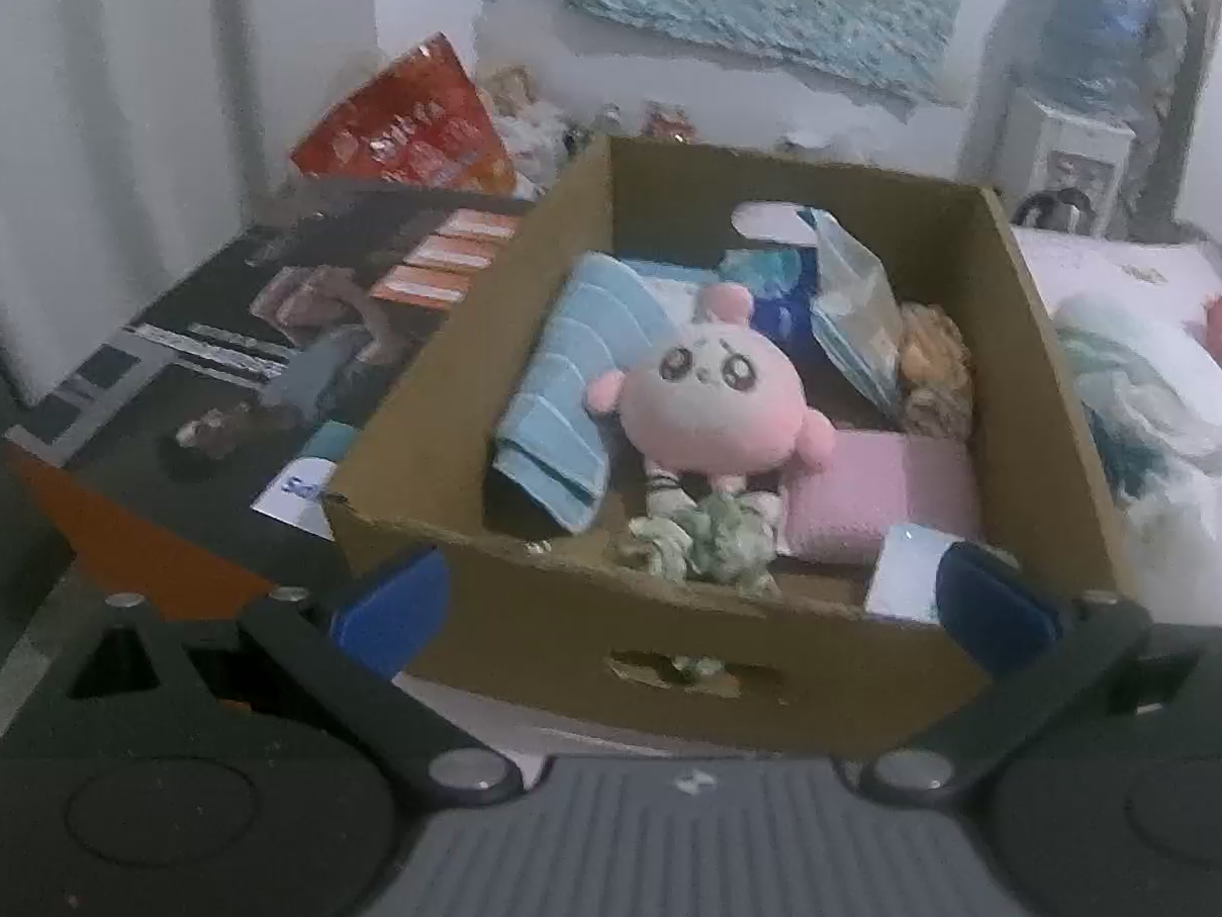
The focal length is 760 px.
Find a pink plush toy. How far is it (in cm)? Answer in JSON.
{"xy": [716, 401], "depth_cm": 37.2}
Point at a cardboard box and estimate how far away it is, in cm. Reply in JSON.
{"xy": [547, 626], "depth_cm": 24.7}
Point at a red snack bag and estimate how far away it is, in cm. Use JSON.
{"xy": [418, 123], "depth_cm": 135.8}
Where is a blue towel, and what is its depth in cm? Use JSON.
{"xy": [603, 325], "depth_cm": 42.1}
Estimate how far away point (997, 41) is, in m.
1.652
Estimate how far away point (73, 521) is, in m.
0.438
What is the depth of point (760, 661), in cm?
23.9
